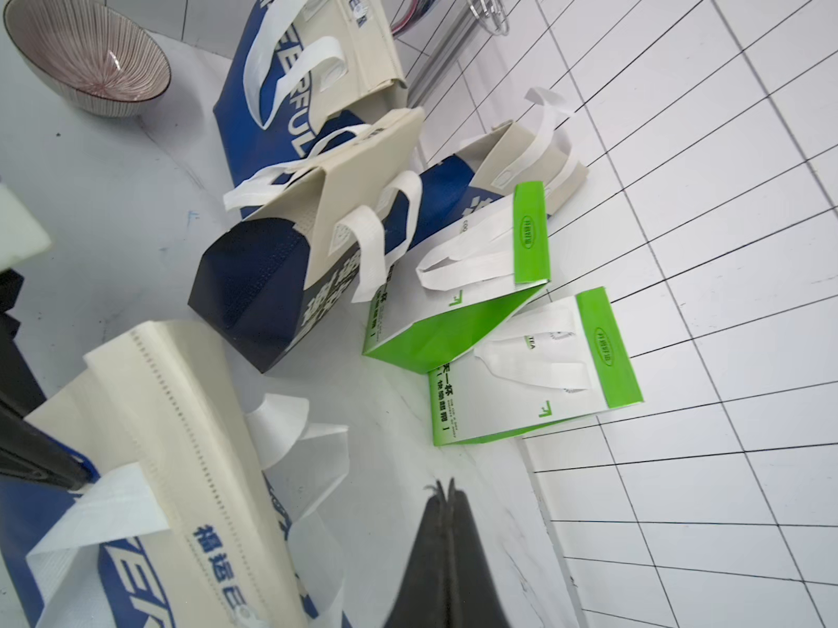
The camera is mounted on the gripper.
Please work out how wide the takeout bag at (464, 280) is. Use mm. Around 132 millimeters, I'd say.
